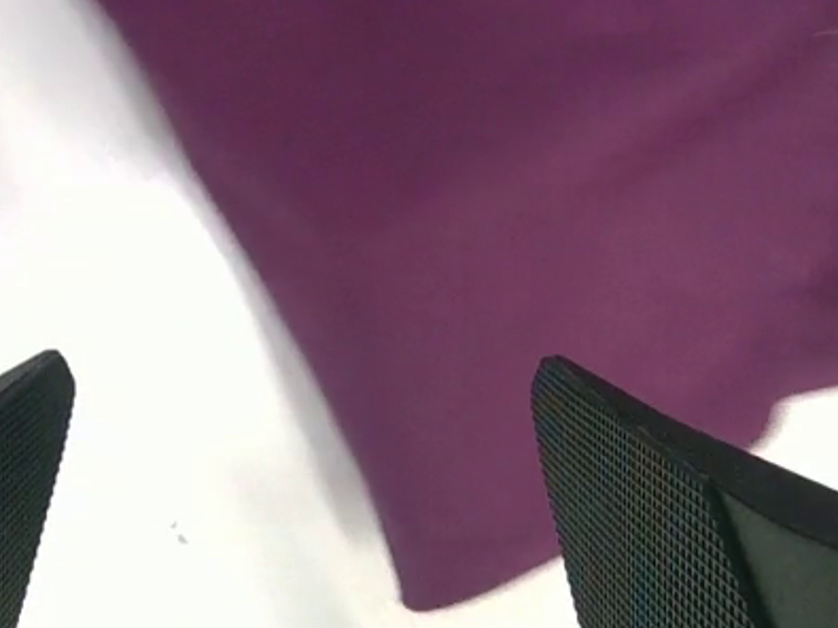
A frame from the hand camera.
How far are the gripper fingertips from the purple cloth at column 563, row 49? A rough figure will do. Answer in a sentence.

The distance from the fingertips to the purple cloth at column 563, row 49 is 17 centimeters.

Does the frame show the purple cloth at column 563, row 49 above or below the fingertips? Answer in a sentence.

In the frame, the purple cloth at column 563, row 49 is above the fingertips.

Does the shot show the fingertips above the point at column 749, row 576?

Yes.

